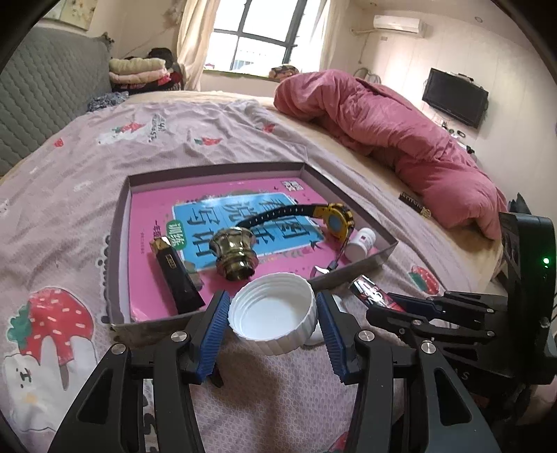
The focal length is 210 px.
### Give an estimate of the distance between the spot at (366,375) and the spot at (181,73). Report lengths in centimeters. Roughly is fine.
265

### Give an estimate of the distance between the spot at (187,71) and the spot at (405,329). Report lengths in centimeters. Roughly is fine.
268

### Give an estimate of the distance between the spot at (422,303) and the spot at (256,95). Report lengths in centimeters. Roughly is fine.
312

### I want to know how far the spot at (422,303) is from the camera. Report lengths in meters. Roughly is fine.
0.15

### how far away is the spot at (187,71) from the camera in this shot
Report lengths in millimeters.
1685

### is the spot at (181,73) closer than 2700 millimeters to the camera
Yes.

